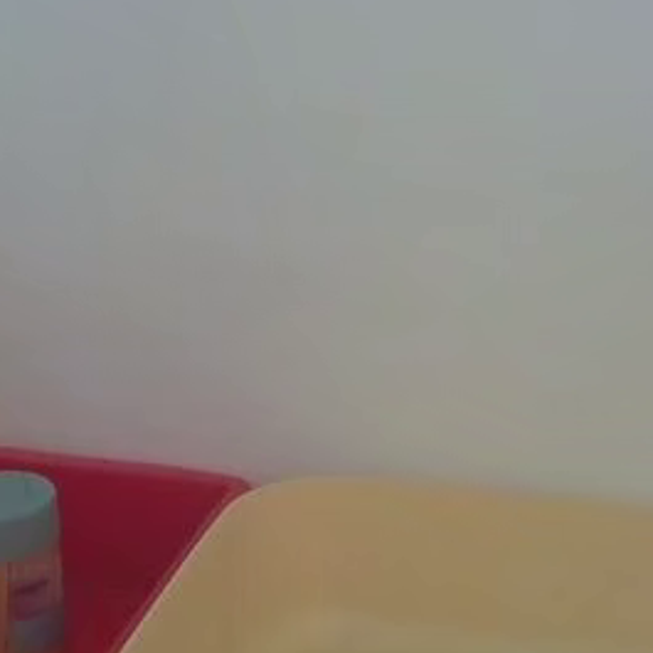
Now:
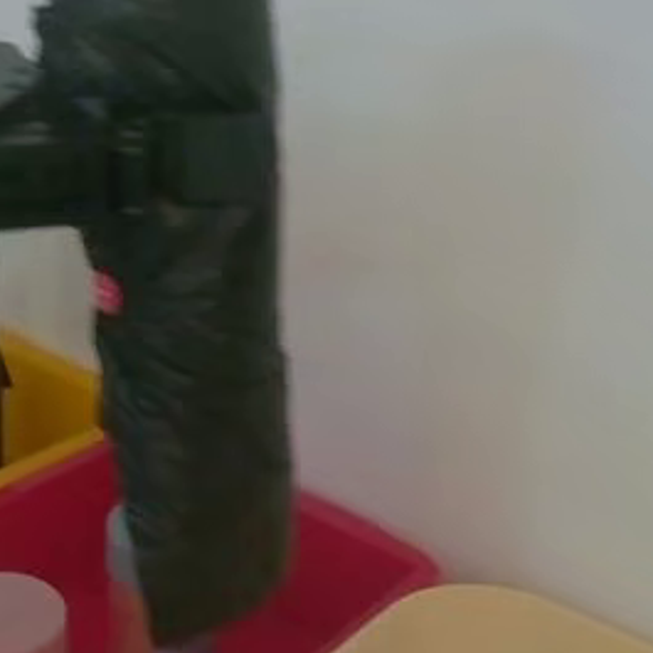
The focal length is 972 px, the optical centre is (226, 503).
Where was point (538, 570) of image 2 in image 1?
[332, 461]
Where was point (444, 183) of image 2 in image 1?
[173, 141]
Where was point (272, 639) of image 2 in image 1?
[111, 603]
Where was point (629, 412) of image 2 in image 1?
[373, 297]
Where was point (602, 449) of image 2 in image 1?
[359, 336]
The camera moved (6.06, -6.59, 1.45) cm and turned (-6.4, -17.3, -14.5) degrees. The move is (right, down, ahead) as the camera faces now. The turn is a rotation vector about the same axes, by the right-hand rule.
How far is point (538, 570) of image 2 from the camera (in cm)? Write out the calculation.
Match in image 1: (332, 461)
Lens distortion: small
Without the rotation = (332, 461) rotated by (6.4, 17.3, 14.5) degrees = (672, 414)
Disparity in y = 414 − 570 = -156 px
Pixels from centre = 414 − 503 = -89 px
Depth = (focal length × move down − pixels from centre × move ahead) / disparity = (972 × (-6.59) − (-89) × 1.45) / (-156) = (-6405.48 − (-129.05)) / (-156) = -6276.43 / (-156) = 40.2 cm
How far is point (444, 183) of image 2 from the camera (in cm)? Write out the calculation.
Match in image 1: (173, 141)
Lens distortion: small
Without the rotation = (173, 141) rotated by (6.4, 17.3, 14.5) degrees = (592, 29)
Disparity in y = 29 − 183 = -154 px
Pixels from centre = 29 − 503 = -474 px
Depth = (focal length × move down − pixels from centre × move ahead) / disparity = (972 × (-6.59) − (-474) × 1.45) / (-154) = (-6405.48 − (-687.3)) / (-154) = -5718.18 / (-154) = 37.1 cm
